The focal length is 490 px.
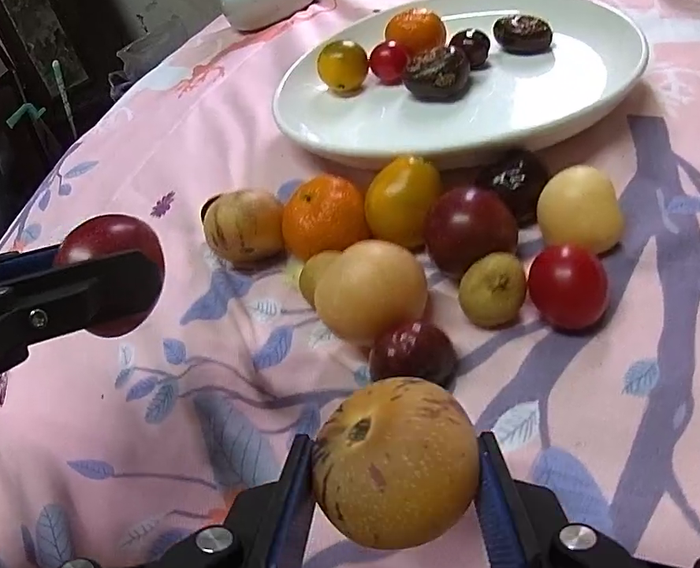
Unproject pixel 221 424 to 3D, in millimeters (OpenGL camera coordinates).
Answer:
(-57, -60, -201)

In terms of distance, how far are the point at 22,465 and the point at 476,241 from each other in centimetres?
26.3

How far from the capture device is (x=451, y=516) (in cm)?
9.4

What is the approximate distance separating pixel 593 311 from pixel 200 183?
11.60 inches

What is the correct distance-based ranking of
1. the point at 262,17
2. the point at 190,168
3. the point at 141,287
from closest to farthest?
1. the point at 141,287
2. the point at 190,168
3. the point at 262,17

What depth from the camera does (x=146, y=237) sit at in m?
0.153

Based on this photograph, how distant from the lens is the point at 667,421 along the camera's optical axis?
0.444 ft

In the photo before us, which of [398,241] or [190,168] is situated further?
[190,168]

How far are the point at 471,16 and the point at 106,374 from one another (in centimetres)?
38.7

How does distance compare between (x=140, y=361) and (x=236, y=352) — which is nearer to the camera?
(x=236, y=352)

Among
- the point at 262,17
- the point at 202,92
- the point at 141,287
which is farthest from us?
the point at 262,17

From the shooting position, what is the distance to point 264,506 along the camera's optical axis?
87 mm

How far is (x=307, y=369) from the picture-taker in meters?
0.203

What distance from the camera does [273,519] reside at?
8.2 centimetres

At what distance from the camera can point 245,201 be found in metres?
0.238

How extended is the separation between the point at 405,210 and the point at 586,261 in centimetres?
8.3

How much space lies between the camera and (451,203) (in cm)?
19.5

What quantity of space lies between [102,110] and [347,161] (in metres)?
1.706

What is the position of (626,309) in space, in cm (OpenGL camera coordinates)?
(10.9, -0.9, -17.0)

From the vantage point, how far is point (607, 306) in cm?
16.4

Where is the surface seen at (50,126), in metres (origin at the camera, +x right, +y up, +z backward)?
(-1.217, 0.655, -1.620)

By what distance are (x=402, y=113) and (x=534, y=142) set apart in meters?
0.112

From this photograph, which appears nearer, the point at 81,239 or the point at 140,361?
the point at 81,239
